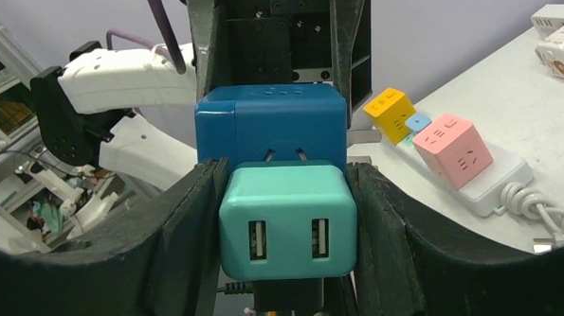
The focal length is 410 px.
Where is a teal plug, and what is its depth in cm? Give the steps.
Location: (288, 208)
Edge pixels: (220, 222), (356, 218)
Span in pixels = √((356 - 220)² + (222 - 218)²) = 136 px
Actual span ≈ 3.8 cm
Depth = focal length × actual span / span in pixels = 410 × 3.8 / 136 = 11.5 cm
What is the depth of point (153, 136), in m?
0.499
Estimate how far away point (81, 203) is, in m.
1.386
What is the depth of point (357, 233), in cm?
12.3
